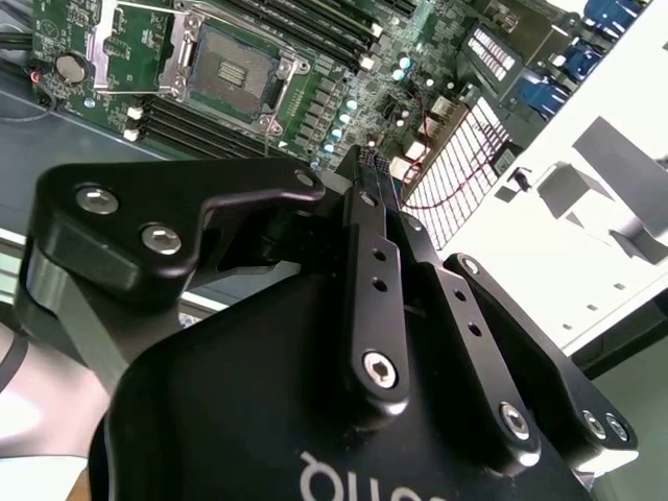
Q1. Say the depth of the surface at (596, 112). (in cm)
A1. 17.4 cm

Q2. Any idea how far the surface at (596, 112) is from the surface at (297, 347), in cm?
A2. 17.2 cm

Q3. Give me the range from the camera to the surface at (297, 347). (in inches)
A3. 3.0 in

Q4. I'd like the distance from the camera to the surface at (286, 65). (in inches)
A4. 12.1 in

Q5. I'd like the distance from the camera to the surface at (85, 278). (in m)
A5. 0.071 m

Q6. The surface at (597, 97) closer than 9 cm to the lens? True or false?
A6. False

